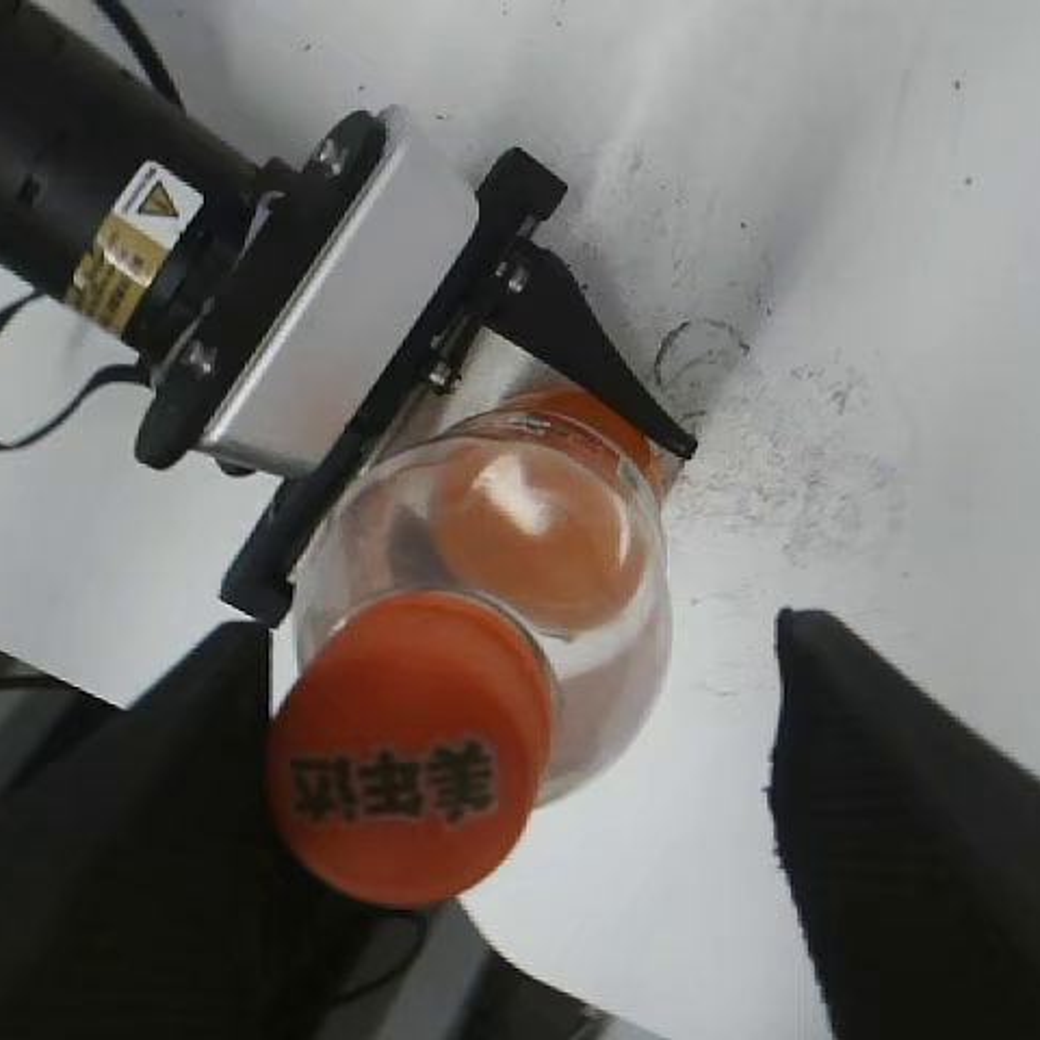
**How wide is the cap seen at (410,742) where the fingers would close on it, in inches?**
Probably around 1.1 in.

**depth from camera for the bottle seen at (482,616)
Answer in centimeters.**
It's 11.6 cm away.

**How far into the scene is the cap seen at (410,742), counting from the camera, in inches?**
Roughly 4.2 in.

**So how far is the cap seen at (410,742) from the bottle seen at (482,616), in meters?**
Best guess: 0.016 m.

